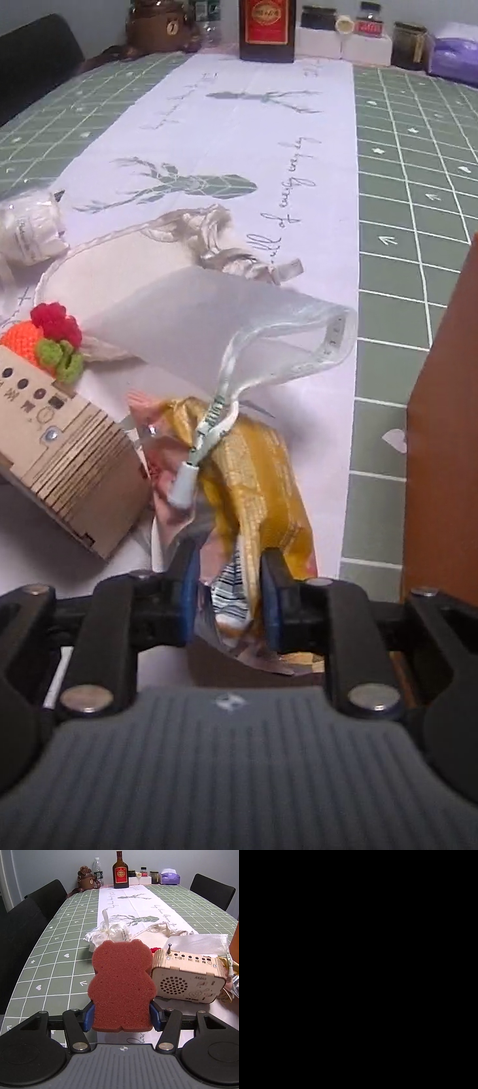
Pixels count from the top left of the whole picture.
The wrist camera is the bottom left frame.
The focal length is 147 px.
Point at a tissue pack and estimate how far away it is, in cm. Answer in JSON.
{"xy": [169, 876], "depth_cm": 86.9}
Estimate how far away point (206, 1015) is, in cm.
8.4
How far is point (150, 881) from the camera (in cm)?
89.0
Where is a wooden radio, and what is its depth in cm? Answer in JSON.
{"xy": [186, 977], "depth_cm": 19.0}
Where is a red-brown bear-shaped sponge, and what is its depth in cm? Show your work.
Pixel: (122, 987)
Endpoints: (88, 986), (154, 985)
Apparent span = sqrt((154 - 88)**2 + (986 - 985)**2) = 66 px
Physical span ~ 6.6 cm
Distance = focal length * physical span / apparent span = 147 * 6.6 / 66 = 14.7 cm
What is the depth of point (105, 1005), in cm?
13.4
